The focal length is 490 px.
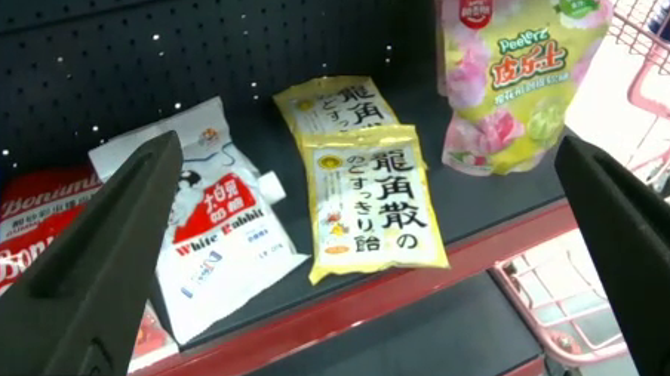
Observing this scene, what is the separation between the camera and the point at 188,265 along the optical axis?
1.442 ft

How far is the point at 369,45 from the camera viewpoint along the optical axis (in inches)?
24.95

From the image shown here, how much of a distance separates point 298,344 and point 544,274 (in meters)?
0.72

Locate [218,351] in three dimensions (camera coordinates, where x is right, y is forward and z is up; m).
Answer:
(-0.102, 0.430, -0.144)

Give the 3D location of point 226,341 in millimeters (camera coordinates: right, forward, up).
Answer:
(-96, 432, -136)

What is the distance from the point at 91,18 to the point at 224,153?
0.616 ft

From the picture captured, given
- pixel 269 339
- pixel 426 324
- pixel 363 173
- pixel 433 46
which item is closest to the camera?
pixel 269 339

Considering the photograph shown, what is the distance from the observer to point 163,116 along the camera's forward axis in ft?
1.92

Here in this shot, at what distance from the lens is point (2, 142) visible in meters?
0.53

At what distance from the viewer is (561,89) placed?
0.50 metres

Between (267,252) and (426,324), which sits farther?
(426,324)

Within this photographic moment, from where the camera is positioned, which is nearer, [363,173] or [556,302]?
[363,173]

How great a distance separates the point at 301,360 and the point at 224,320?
1.334 feet

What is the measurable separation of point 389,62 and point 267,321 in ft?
1.28

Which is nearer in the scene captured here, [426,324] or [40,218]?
[40,218]

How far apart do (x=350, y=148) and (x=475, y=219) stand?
0.511ft

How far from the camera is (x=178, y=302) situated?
0.43m

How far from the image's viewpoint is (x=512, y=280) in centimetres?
88.9

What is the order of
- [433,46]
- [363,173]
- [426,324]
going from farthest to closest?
[426,324] > [433,46] > [363,173]

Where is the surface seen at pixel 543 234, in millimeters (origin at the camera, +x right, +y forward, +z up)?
(231, 538, -52)

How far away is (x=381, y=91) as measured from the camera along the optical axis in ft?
2.09

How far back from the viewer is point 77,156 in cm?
57.3

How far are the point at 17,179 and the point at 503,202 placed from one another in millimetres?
546
